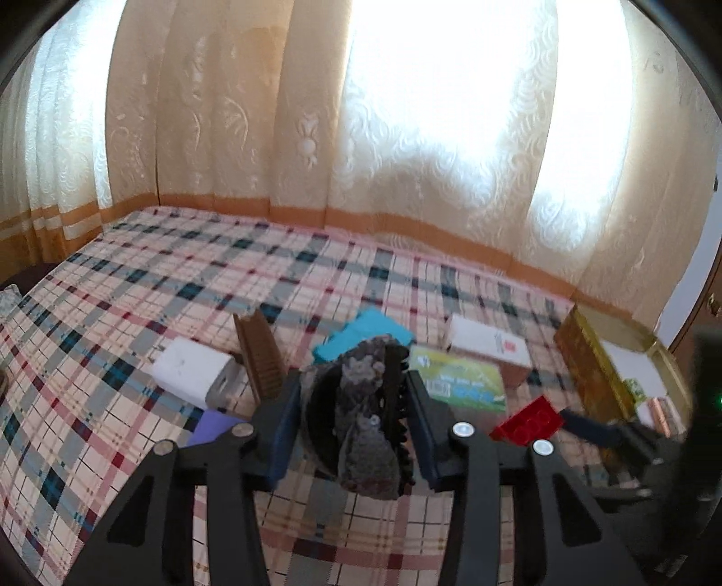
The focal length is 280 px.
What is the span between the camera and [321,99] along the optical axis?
253mm

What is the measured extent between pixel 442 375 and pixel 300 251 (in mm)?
221

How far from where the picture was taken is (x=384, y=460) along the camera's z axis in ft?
0.288

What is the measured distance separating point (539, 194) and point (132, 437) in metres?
0.484

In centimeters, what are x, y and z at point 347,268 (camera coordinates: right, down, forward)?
(-0.6, -4.5, 30.6)

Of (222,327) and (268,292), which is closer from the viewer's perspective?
(222,327)

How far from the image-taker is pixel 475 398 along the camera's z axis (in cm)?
15.9

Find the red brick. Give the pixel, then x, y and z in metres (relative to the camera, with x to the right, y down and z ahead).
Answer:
(528, 419), at (0.122, 0.078, 0.153)

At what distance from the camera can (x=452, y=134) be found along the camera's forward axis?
0.287 m

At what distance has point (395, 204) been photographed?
1.203 ft

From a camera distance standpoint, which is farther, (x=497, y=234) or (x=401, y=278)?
(x=497, y=234)

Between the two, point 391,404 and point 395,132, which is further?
point 395,132

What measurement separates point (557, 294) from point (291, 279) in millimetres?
408

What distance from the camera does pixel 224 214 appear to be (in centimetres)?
37.2

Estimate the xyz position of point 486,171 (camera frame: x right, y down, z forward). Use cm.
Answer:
(16.7, -17.2, 28.6)

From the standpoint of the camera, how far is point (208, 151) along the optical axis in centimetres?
31.6

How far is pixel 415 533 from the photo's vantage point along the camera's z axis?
0.108 m

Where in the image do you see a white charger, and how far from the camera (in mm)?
[194, 369], 144 mm

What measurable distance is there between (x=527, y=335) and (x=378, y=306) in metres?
0.177
